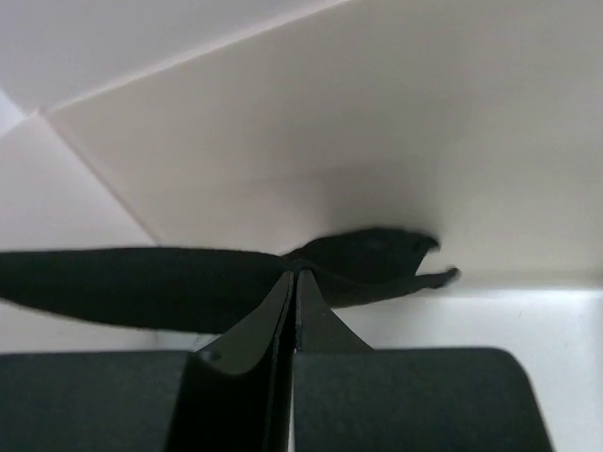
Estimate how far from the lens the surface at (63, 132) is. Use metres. 0.797 metres
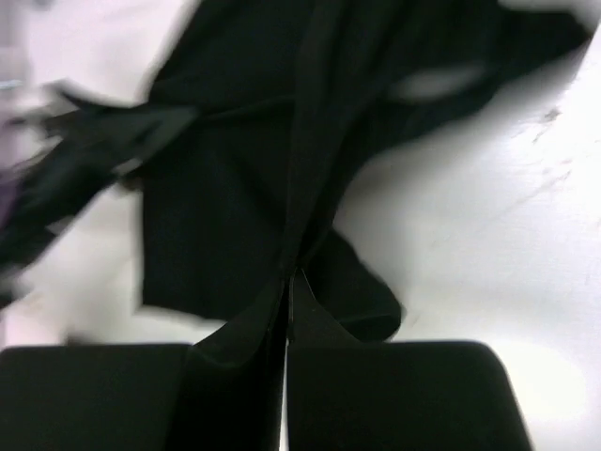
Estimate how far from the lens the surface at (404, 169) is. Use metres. 0.302 metres
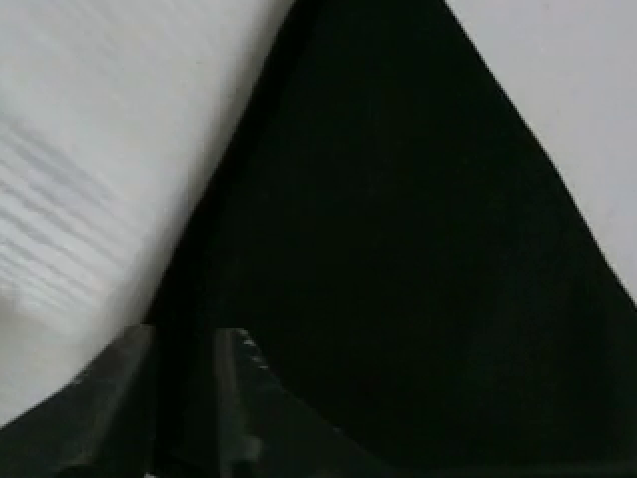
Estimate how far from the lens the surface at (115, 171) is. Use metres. 0.173 metres
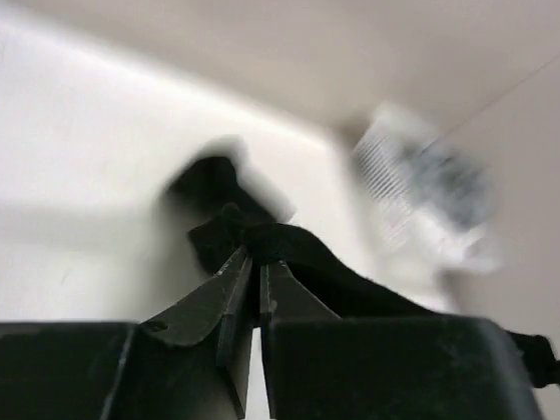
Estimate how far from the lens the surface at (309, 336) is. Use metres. 0.033 metres
